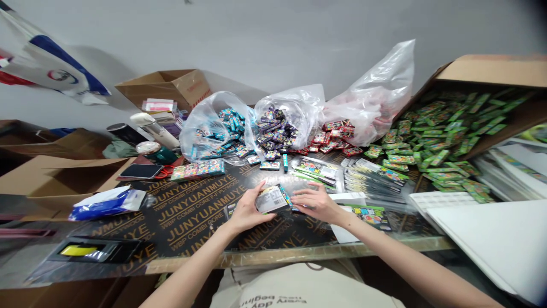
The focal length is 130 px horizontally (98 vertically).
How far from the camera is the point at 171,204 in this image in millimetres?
474

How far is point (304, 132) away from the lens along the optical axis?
56.2 centimetres

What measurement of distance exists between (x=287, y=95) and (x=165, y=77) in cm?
92.8

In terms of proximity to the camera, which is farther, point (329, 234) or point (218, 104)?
point (218, 104)

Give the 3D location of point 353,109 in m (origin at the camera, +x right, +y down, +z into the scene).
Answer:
(0.287, -0.218, 0.502)

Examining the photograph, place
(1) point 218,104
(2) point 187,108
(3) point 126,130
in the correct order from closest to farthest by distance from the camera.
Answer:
1. (3) point 126,130
2. (2) point 187,108
3. (1) point 218,104

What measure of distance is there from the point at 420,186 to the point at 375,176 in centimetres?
17.0

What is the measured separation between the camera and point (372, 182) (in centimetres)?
50.4

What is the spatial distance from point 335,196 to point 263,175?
0.28m

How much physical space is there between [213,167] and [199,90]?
68.7cm

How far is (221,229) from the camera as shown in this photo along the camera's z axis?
0.29 meters

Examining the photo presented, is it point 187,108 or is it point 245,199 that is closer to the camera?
point 245,199

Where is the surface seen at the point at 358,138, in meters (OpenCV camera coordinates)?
(0.352, -0.085, 0.576)

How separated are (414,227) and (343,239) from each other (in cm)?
22.7

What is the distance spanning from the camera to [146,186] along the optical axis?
0.55 meters

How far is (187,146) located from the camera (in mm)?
608

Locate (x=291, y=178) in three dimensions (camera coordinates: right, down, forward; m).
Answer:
(0.061, 0.134, 0.541)

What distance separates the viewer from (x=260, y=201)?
362 mm

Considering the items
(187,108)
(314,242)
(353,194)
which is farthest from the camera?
(187,108)

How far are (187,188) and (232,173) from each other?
0.585ft

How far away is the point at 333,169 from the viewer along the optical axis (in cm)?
55.4

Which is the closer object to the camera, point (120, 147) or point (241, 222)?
point (241, 222)

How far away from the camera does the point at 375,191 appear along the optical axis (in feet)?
1.56
